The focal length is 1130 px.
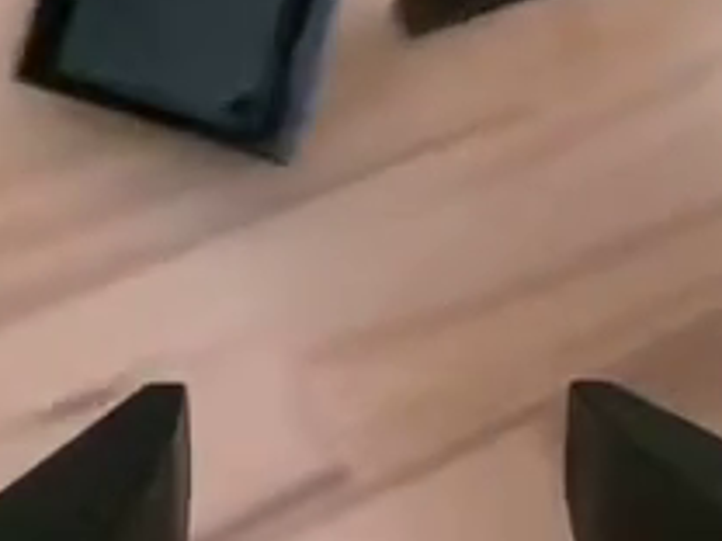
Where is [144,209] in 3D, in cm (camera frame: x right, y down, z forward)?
(-4.9, -1.4, 24.8)

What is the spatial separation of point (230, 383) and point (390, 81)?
0.081 meters

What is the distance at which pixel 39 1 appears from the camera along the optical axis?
230 millimetres

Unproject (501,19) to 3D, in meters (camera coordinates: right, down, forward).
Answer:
(0.034, -0.063, 0.282)

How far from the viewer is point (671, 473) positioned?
0.280 ft

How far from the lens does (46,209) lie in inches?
9.44

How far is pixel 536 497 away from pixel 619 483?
193 mm

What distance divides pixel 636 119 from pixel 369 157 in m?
0.075

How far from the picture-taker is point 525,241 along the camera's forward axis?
0.282 metres

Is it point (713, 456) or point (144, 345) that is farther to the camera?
point (144, 345)

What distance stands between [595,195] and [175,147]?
10.9 centimetres

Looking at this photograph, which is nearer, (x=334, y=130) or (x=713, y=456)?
(x=713, y=456)

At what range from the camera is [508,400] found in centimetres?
27.9

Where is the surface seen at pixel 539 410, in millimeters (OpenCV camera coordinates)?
(44, 35, 283)

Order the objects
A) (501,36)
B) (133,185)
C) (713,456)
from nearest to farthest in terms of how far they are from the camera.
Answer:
1. (713,456)
2. (133,185)
3. (501,36)

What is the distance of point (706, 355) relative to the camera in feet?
0.988

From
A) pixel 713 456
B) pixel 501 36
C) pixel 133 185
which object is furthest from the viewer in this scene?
pixel 501 36

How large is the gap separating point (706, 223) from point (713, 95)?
34 millimetres

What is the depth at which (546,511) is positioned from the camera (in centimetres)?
28.3

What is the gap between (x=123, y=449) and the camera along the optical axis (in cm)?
8.7

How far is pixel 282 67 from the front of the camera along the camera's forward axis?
25.5cm

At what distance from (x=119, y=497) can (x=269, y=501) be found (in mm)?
182
